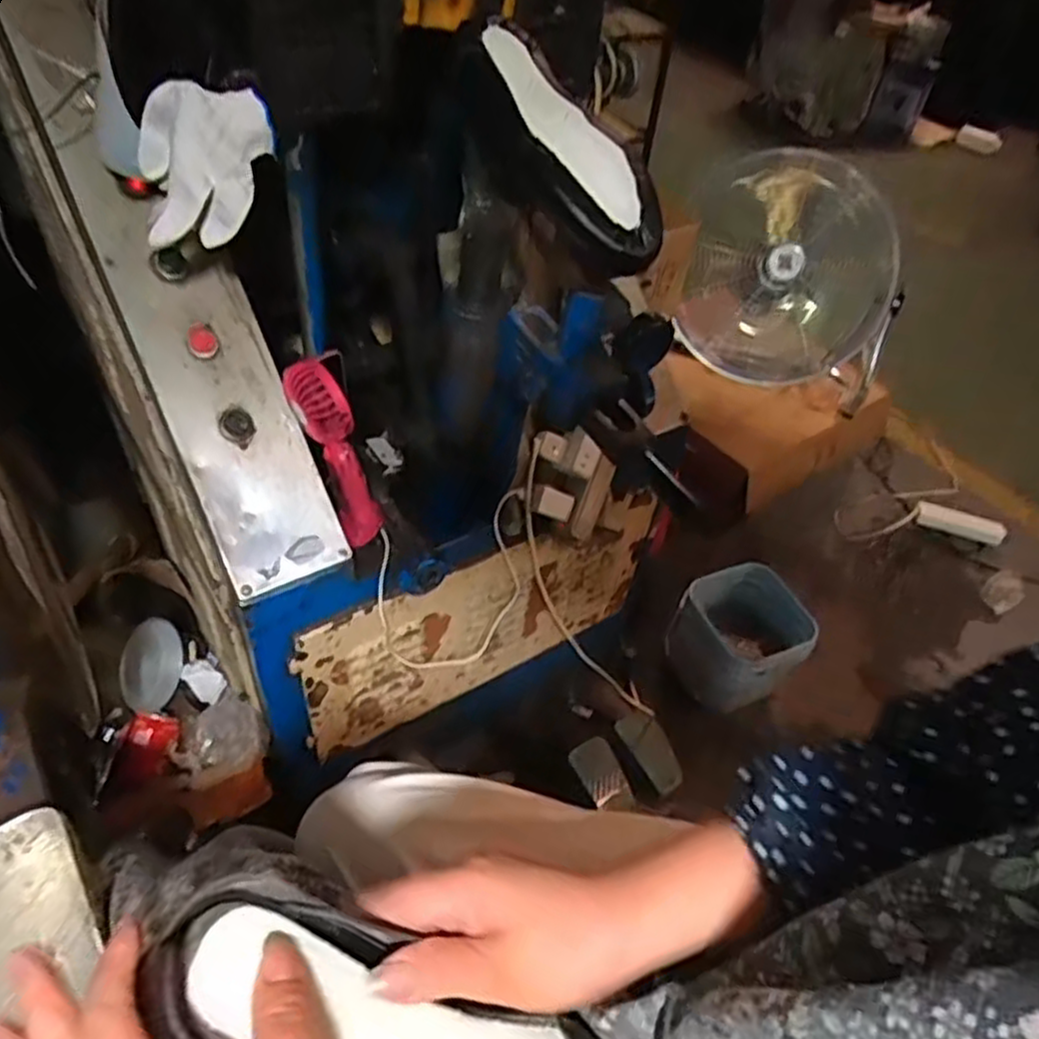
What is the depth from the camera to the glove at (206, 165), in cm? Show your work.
Edge pixels: (206, 89), (206, 249)
Physical size across the line of sight ≈ 13.8 cm
Size in pixels = 249 − 89 = 160 px
Focal length ≈ 750 px
Depth = focal length × physical size ÷ size in pixels = 750 × 13.8 ÷ 160 = 64.7 cm
